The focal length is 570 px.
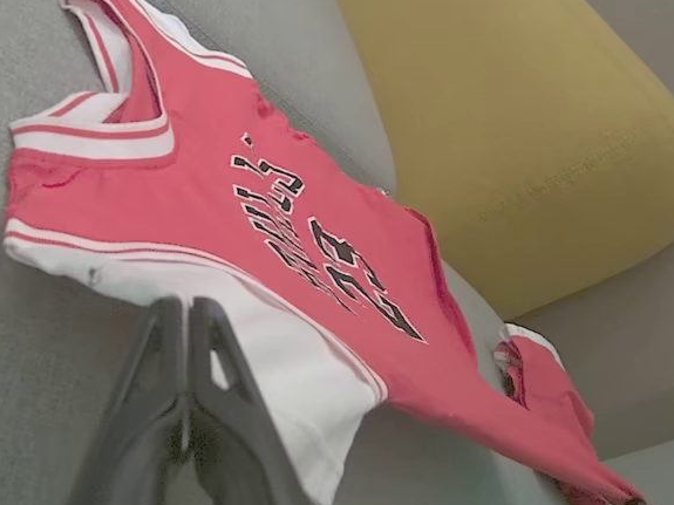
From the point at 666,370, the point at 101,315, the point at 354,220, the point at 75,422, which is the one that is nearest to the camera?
the point at 75,422

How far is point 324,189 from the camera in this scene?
0.44 m

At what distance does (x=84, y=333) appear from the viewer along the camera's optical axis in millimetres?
207

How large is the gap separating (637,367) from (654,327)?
2.53 inches

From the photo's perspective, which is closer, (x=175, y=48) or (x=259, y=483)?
(x=259, y=483)

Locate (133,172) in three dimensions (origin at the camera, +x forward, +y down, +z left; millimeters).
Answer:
(257, -38, 94)

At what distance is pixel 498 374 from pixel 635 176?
1.266 ft

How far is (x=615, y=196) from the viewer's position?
868mm

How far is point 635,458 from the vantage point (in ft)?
3.75

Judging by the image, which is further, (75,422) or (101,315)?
(101,315)

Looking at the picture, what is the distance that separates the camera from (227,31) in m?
0.62

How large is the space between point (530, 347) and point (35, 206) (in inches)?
21.11

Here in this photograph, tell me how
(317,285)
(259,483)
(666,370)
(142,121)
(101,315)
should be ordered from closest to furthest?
(259,483) < (101,315) < (142,121) < (317,285) < (666,370)

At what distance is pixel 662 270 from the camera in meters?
1.00

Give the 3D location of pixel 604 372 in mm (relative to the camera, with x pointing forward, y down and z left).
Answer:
(987, 184, -396)

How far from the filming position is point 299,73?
2.345ft

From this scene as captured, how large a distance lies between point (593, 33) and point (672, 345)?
0.46 meters

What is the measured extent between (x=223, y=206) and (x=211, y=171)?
0.092ft

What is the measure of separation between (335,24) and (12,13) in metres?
0.81

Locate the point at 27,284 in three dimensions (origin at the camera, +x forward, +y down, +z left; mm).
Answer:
(194, 11, 114)

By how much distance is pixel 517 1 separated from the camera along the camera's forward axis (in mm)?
1015

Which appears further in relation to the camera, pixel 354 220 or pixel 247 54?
pixel 247 54

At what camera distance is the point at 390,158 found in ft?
3.00
